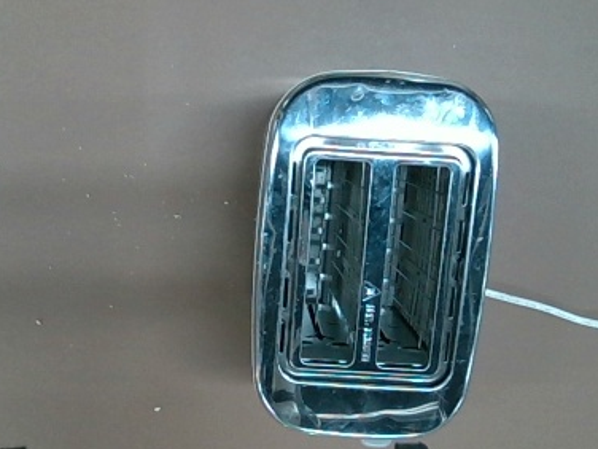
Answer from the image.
Check which of the surface at (16, 370) and the surface at (333, 389) is farther from the camera. Answer: the surface at (16, 370)
Need the farther of the surface at (568, 204) and the surface at (457, 152) from the camera. Answer: the surface at (568, 204)
Which one is more in the foreground, the surface at (425, 132) or the surface at (196, 26)? Answer: the surface at (425, 132)
